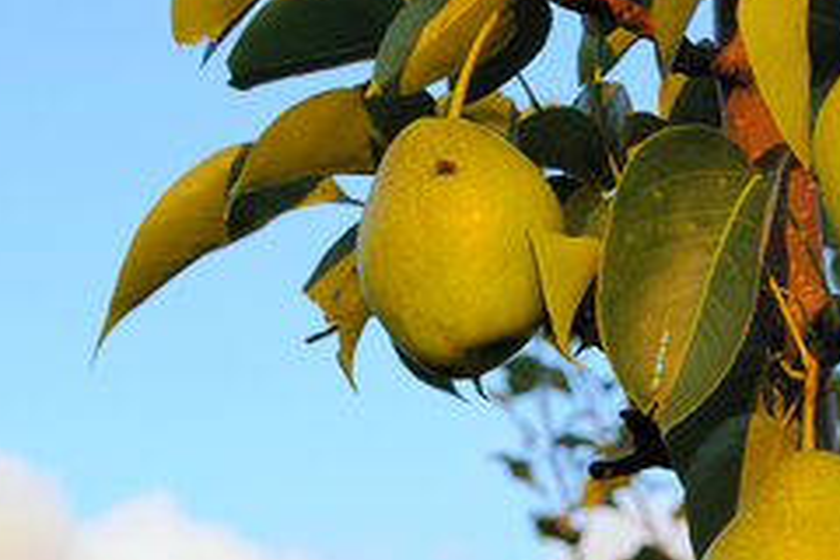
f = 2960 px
What depth does the camera see the point at x=453, y=148 at (meters)? 0.844
What's the z-distance of the sunlit leaf at x=680, y=267 from the camera (meters)? 0.823
From where this photo was taken, how far away is the point at x=568, y=134 (meters)? 0.937
Camera-to-point at x=327, y=134 range (meters)? 0.934
